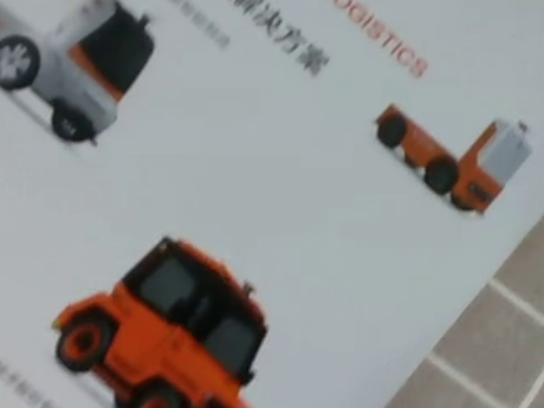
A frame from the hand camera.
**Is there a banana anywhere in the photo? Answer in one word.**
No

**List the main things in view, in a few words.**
Printed vehicles, text, white sheet, tiled surface

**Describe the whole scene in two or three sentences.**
A pale printed sheet or board fills most of the view, tilted at an angle and slightly blurry. It shows pictures of orange and white vehicles along with lines of Chinese and English text. A brownish tiled surface with light grout lines is visible in the lower right corner.

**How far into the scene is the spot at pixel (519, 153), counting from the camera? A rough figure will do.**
41 cm

